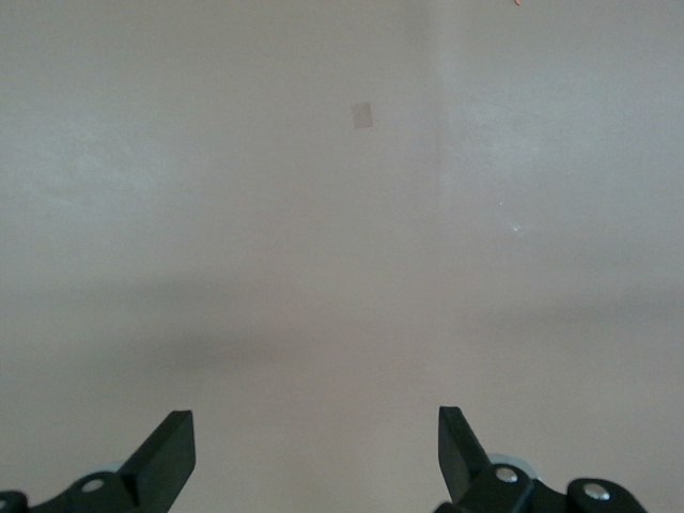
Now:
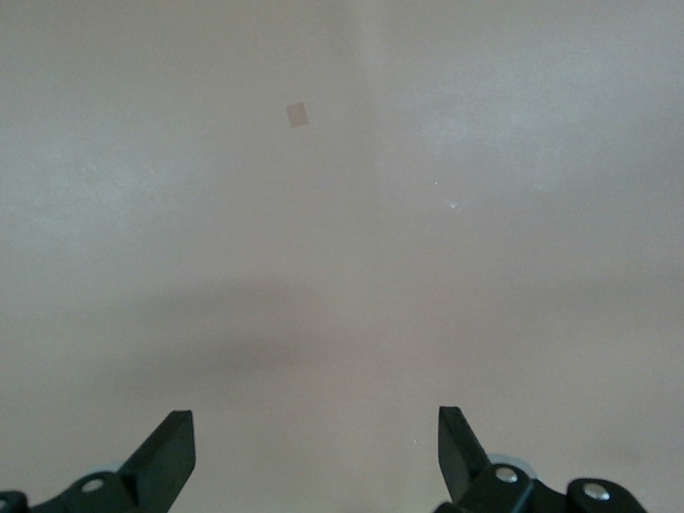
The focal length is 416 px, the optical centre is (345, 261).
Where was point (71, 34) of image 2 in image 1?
[119, 0]
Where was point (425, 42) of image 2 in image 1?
[506, 53]
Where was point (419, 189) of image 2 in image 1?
[482, 208]
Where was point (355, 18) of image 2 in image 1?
[435, 20]
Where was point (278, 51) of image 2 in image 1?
[348, 45]
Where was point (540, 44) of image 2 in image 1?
[623, 69]
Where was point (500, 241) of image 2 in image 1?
[560, 270]
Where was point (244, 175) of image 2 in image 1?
[296, 175]
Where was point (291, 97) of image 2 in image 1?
[357, 96]
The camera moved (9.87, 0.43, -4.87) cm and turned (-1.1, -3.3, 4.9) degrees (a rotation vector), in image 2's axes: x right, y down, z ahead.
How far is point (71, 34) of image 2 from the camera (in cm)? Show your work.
Same point in image 1: (119, 0)
Lens distortion: small
With the camera's turn undone = (119, 0) rotated by (1.1, 3.3, -4.9) degrees = (126, 16)
Shift in x = 126 - 71 = 55 px
Pixels from centre = 126 - 345 = -219 px
Depth = (focal length · move right - pixels from centre · move ahead) / shift = (416 · 9.87 - (-219) · (-4.87)) / 55 = (4105.92 - 1066.53) / 55 = 3039.39 / 55 = 55.3 cm
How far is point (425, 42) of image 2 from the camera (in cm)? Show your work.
Same point in image 1: (506, 53)
Lens distortion: small
With the camera's turn undone = (506, 53) rotated by (1.1, 3.3, -4.9) degrees = (516, 23)
Shift in x = 516 - 425 = 91 px
Pixels from centre = 516 - 345 = 171 px
Depth = (focal length · move right - pixels from centre · move ahead) / shift = (416 · 9.87 - 171 · (-4.87)) / 91 = (4105.92 - (-832.77)) / 91 = 4938.69 / 91 = 54.3 cm
